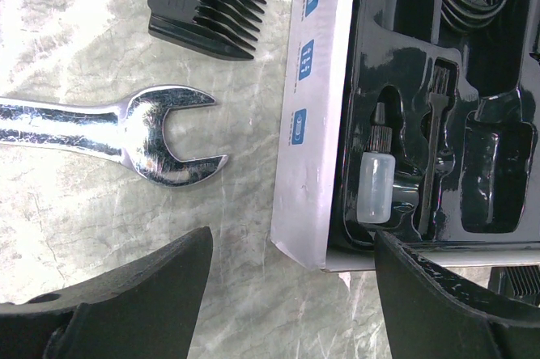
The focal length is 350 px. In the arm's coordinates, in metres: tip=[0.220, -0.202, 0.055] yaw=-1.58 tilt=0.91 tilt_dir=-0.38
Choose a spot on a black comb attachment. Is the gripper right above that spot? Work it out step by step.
Black comb attachment: at (210, 26)
Where the gripper would land: (291, 237)
Gap right in the picture ~ -0.029 m
Gap up in the picture ~ 0.094 m
Picture right, in the arm's axes = (cos(yaw), sin(yaw)) = (cos(-1.58), sin(-1.58)) = (-0.009, -1.000)
Picture up, in the arm's axes = (-sin(yaw), cos(yaw)) = (1.000, -0.009)
Move = gap right * picture right + gap up * picture up = -0.029 * (-0.009, -1.000) + 0.094 * (1.000, -0.009) = (0.094, 0.028) m
Goal = tip + move = (0.220, -0.202) + (0.094, 0.028) = (0.314, -0.174) m
Distance to move = sqrt(0.094**2 + 0.028**2) = 0.098 m
Lined up (within 0.02 m)? 0.098 >= 0.02, so no
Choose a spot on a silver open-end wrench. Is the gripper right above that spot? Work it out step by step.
Silver open-end wrench: at (114, 133)
Where the gripper would land: (291, 237)
Gap right in the picture ~ -0.068 m
Gap up in the picture ~ 0.043 m
Picture right, in the arm's axes = (cos(yaw), sin(yaw)) = (cos(-1.58), sin(-1.58)) = (-0.009, -1.000)
Picture up, in the arm's axes = (-sin(yaw), cos(yaw)) = (1.000, -0.009)
Move = gap right * picture right + gap up * picture up = -0.068 * (-0.009, -1.000) + 0.043 * (1.000, -0.009) = (0.044, 0.068) m
Goal = tip + move = (0.220, -0.202) + (0.044, 0.068) = (0.264, -0.134) m
Distance to move = sqrt(0.044**2 + 0.068**2) = 0.081 m
Lined up (within 0.02 m)? 0.081 >= 0.02, so no
